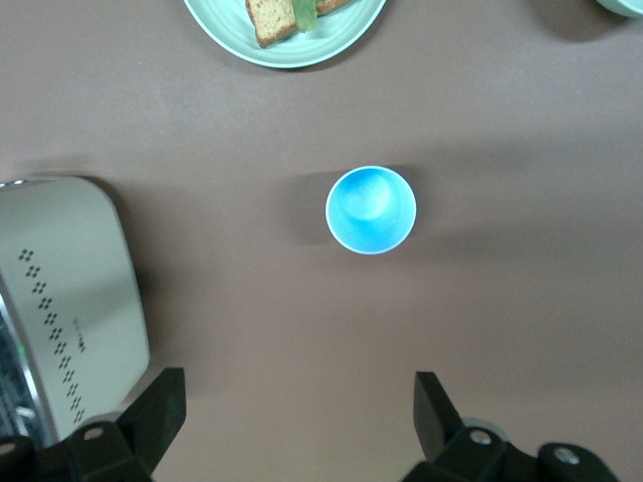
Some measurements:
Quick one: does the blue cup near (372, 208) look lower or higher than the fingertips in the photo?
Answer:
In the photo, the blue cup near (372, 208) appears higher than the fingertips.
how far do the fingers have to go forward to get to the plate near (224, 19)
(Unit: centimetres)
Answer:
The plate near (224, 19) is 21.5 centimetres ahead.
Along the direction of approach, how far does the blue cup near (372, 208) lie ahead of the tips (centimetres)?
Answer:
About 25.4 centimetres, forward only.
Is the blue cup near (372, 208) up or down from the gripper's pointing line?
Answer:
It's up.
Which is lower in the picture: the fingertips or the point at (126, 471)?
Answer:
In the picture, the point at (126, 471) appears lower than the fingertips.
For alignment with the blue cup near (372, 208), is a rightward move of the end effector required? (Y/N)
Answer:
Y
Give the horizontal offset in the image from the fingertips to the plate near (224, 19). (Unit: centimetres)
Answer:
Around 8.2 centimetres to the left.
